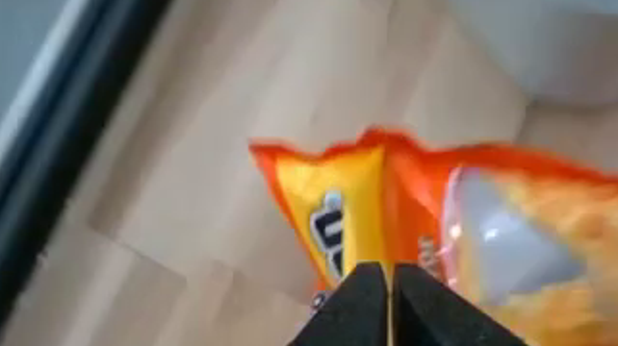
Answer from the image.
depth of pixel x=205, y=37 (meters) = 0.226
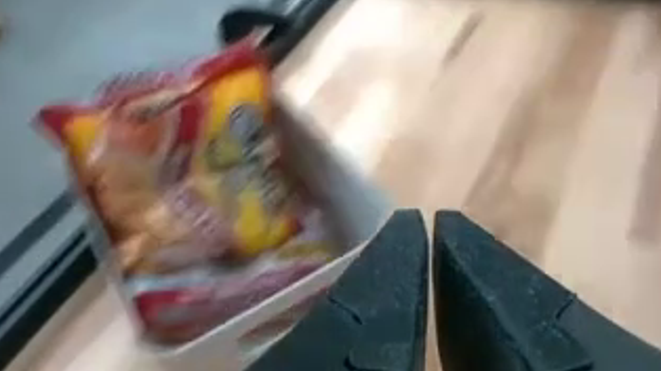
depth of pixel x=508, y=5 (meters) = 0.618
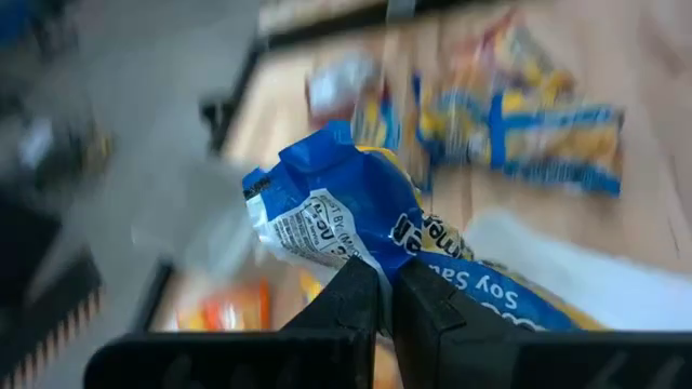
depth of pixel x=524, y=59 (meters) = 0.431
